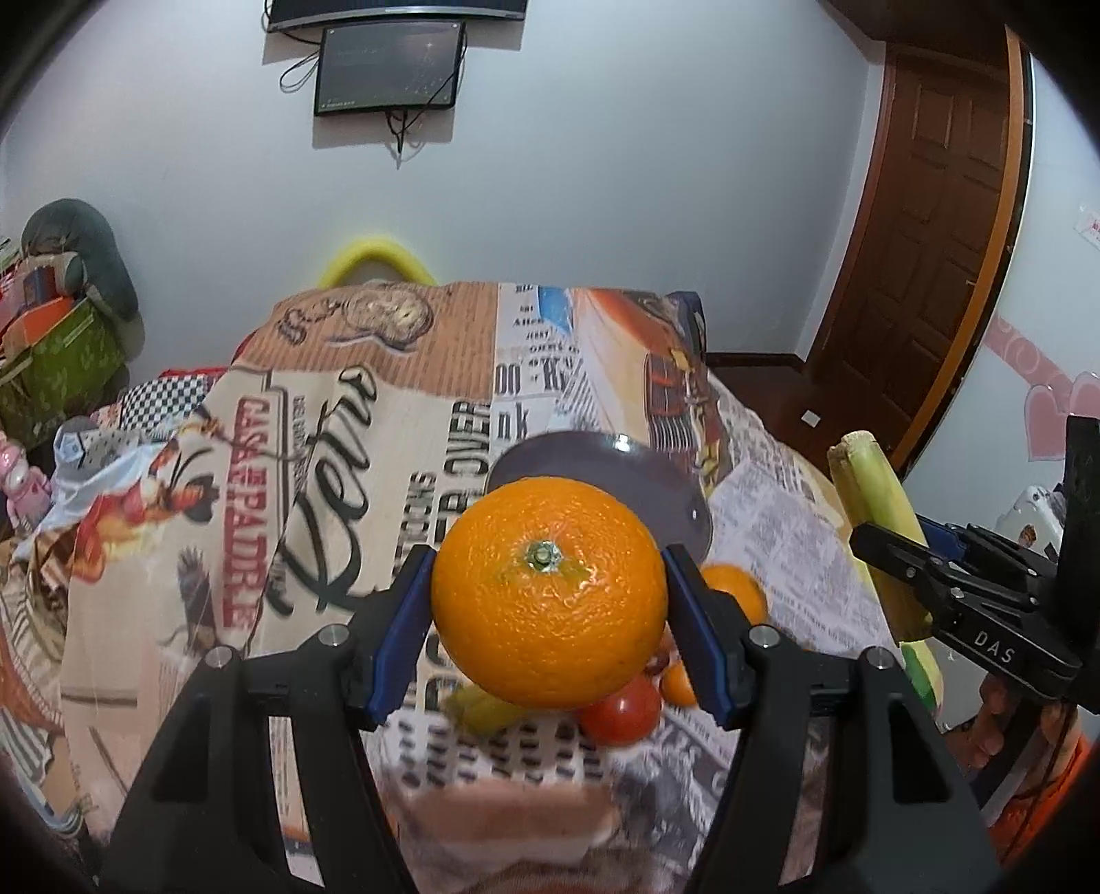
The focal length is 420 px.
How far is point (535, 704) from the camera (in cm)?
8.7
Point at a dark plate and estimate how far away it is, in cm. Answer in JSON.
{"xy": [639, 476], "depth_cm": 39.2}
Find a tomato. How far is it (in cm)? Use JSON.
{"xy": [628, 715], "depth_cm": 19.3}
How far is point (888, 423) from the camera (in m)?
1.53
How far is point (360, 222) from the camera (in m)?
1.04
